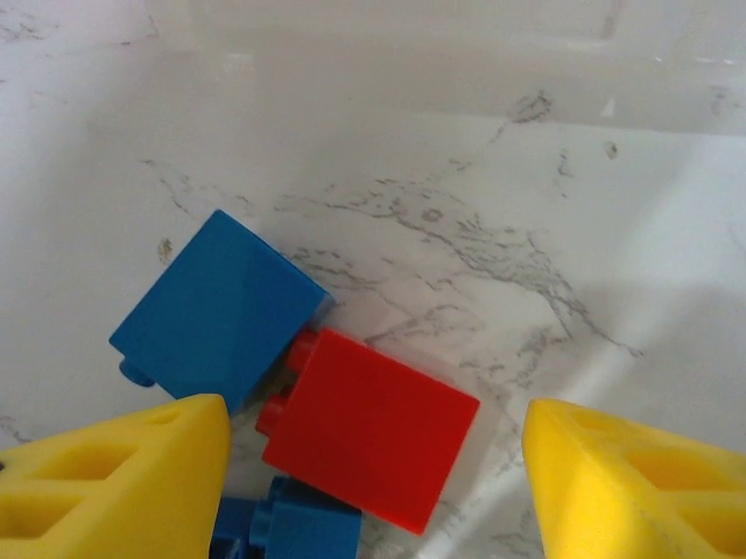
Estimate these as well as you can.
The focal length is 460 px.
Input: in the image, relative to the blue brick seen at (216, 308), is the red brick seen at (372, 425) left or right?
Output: right
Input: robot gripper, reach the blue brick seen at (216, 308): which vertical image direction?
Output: up
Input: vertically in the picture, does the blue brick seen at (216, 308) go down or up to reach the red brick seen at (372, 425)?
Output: down
